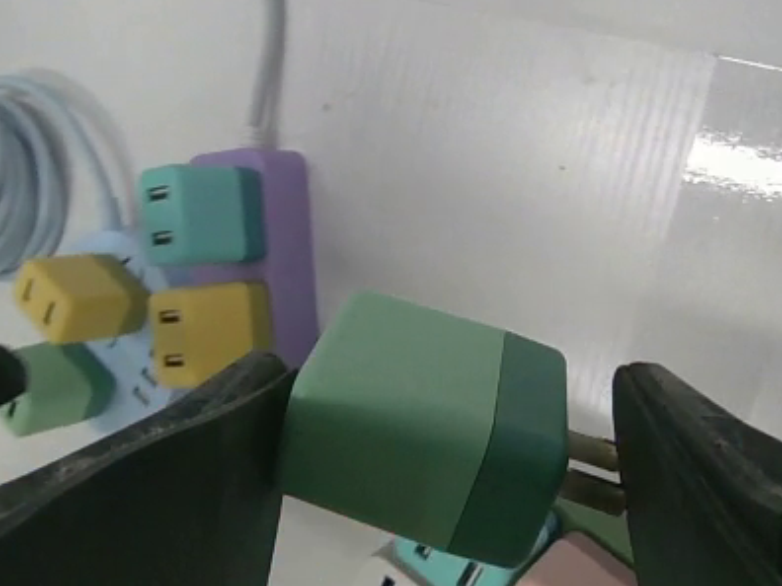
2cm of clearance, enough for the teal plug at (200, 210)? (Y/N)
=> N.
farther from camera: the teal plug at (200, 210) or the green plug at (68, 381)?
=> The green plug.
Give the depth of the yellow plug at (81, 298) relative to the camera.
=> ~34.7cm.
